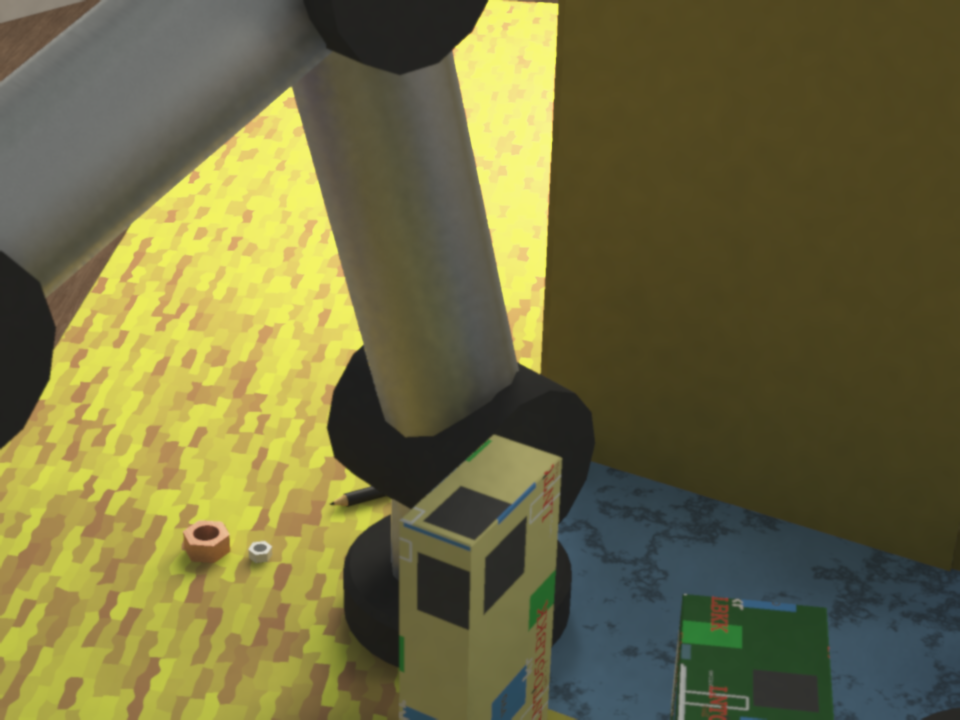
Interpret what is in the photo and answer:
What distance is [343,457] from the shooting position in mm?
1025

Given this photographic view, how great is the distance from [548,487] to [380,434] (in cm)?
14.2

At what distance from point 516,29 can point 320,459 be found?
34.05 inches

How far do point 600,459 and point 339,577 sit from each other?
8.44 inches

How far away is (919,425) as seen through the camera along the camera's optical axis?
42.90 inches

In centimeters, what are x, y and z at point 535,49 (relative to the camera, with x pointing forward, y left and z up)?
(190.3, -5.9, 33.1)

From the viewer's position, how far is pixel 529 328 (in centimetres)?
138.2

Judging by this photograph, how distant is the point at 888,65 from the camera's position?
0.997 metres

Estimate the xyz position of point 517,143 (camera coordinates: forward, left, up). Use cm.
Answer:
(168.8, -3.5, 20.5)

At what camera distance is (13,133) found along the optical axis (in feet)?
2.367

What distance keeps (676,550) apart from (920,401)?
0.592ft

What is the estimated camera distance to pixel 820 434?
112.6 cm

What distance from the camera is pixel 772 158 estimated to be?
3.466 feet

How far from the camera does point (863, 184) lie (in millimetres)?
1036

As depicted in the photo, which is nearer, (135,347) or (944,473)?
(944,473)

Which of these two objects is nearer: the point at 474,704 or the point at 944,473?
the point at 474,704

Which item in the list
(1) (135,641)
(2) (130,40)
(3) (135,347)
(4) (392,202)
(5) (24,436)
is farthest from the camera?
(3) (135,347)

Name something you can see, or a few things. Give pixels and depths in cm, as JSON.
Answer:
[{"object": "nut", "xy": [260, 552], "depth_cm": 111.5}]
